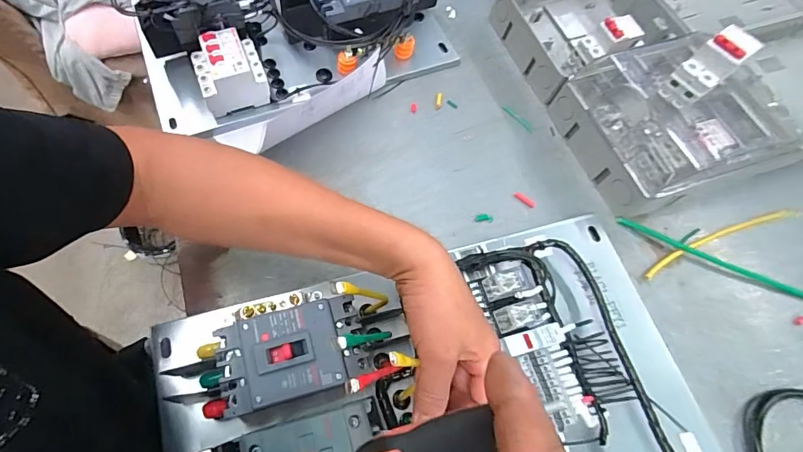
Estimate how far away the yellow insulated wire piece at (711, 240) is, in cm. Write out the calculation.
Edge pixels: (642, 276), (793, 209)
Actual size ≈ 19.4 cm
Size in pixels = √((793 − 642)² + (276 − 209)²) = 165 px
Focal length ≈ 440 px
Depth = focal length × actual size ÷ size in pixels = 440 × 19.4 ÷ 165 = 51.7 cm
